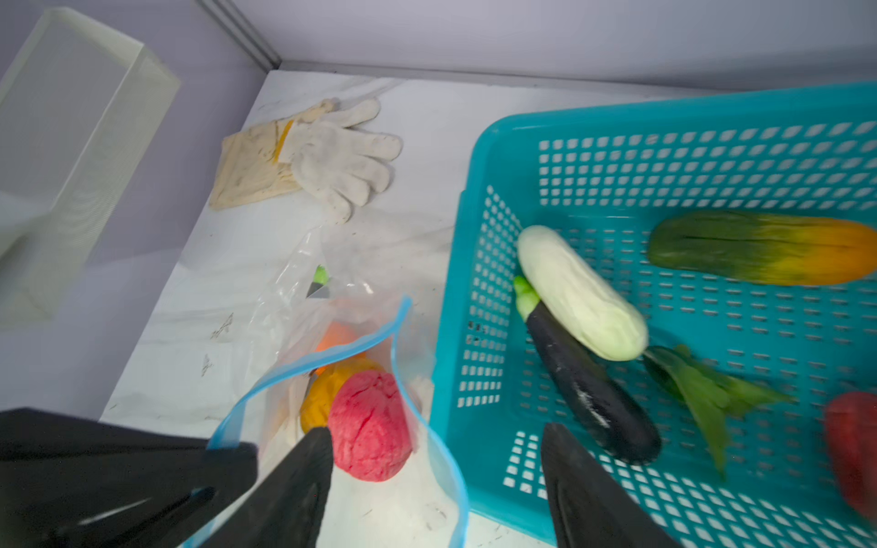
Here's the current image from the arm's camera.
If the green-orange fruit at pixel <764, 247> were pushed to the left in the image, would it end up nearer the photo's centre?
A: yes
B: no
A
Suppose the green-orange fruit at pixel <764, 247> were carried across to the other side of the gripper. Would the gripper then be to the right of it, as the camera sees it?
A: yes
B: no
A
